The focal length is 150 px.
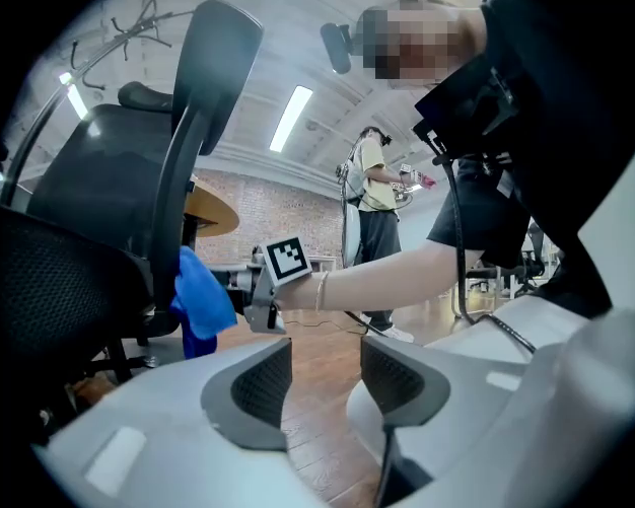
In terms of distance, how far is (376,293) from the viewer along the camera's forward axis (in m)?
0.232

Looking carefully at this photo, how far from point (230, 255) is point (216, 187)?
1145 mm

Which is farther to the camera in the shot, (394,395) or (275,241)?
(275,241)

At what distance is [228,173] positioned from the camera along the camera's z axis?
2.251 metres

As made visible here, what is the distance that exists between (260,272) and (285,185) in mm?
3034

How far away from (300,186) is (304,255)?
3.118m

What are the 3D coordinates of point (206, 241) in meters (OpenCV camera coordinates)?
(-1.674, -0.195, 2.028)

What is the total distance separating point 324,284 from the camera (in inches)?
9.73

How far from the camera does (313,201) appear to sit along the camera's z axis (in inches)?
126.67

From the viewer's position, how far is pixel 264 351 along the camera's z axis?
3.11 inches

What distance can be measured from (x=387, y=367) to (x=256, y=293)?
191 millimetres

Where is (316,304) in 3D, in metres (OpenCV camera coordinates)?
(-0.001, 0.084, 0.245)

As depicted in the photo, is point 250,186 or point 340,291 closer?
point 340,291

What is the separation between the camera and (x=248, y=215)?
2438mm

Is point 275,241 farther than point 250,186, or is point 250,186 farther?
point 250,186

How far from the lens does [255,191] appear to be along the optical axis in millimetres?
2514

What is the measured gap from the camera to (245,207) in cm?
242.2
